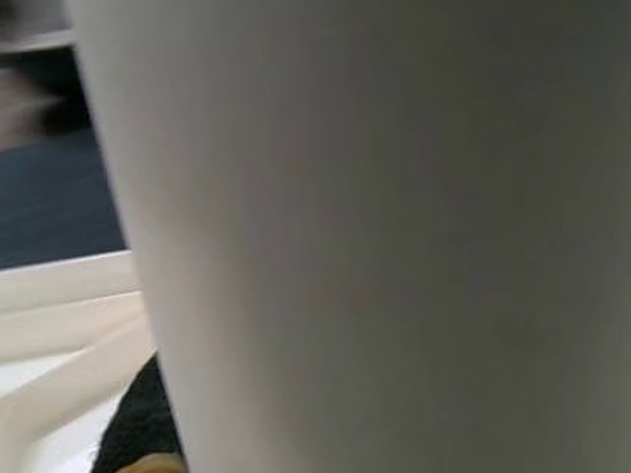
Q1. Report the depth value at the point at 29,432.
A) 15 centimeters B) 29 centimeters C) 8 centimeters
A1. B) 29 centimeters

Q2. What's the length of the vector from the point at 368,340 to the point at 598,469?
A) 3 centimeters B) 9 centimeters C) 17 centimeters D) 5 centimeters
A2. A) 3 centimeters

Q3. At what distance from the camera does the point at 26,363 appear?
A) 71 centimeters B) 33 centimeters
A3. B) 33 centimeters

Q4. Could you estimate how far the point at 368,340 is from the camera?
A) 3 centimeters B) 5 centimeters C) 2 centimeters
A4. B) 5 centimeters

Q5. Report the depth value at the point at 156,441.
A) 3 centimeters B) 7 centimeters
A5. B) 7 centimeters

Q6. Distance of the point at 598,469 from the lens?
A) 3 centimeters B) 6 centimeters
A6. B) 6 centimeters

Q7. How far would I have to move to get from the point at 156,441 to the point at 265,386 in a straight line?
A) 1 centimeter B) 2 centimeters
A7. B) 2 centimeters

